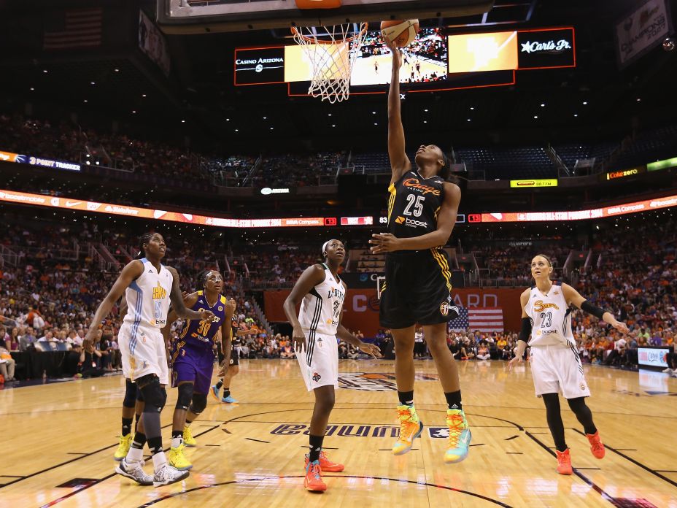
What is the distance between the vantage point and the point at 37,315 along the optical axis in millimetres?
18596

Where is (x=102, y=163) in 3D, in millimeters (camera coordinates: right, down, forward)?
(-13246, -5058, 30818)

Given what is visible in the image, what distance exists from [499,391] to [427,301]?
357 inches

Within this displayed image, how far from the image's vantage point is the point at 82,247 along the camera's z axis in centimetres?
2993

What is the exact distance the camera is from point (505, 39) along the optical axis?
89.6ft

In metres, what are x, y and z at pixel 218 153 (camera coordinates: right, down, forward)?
(-8.75, -7.32, 39.94)

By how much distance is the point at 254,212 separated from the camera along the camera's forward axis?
122ft

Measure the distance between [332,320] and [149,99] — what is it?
98.4 feet

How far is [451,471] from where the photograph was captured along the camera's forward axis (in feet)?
17.0

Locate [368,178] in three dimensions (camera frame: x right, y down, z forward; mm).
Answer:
(1878, -4781, 34576)

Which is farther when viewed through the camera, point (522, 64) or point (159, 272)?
point (522, 64)

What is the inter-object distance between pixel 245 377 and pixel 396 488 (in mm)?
11548

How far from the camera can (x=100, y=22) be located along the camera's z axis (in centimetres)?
2482

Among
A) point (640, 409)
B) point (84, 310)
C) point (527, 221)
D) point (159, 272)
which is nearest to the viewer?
point (159, 272)

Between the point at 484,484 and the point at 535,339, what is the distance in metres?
1.67

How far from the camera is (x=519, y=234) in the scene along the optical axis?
3681 centimetres

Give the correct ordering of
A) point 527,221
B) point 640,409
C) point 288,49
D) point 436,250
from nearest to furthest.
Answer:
point 436,250 < point 640,409 < point 288,49 < point 527,221

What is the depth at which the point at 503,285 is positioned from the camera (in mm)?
28798

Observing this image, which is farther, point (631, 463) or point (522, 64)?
point (522, 64)

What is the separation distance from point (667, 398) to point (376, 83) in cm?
2056

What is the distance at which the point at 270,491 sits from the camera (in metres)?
4.58

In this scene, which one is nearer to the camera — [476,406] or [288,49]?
[476,406]

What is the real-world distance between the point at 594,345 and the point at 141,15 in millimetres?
24626
